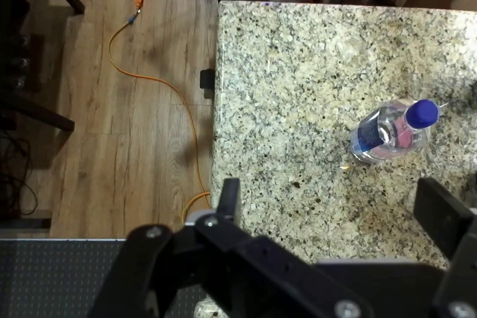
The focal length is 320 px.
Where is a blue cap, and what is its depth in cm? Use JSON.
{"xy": [421, 115], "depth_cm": 35.0}
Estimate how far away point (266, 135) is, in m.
0.521
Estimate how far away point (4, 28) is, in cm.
106.8
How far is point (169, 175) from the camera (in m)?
1.342
